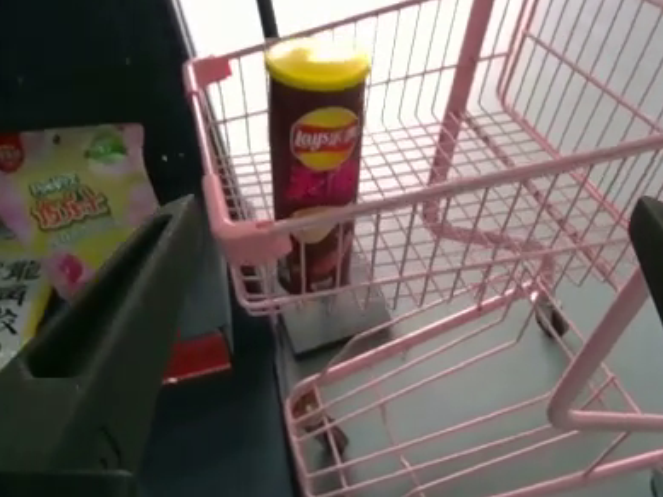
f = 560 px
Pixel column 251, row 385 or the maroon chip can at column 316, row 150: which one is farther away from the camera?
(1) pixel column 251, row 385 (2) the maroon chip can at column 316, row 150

(1) pixel column 251, row 385

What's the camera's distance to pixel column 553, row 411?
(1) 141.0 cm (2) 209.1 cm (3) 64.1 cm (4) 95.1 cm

(3) 64.1 cm

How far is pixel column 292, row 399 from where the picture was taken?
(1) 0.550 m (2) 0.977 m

(2) 0.977 m

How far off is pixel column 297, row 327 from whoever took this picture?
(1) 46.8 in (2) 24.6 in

(1) 46.8 in

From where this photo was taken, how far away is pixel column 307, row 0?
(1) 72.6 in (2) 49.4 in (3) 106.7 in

(3) 106.7 in

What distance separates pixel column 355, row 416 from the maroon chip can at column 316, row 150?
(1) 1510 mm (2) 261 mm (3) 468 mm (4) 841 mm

(4) 841 mm

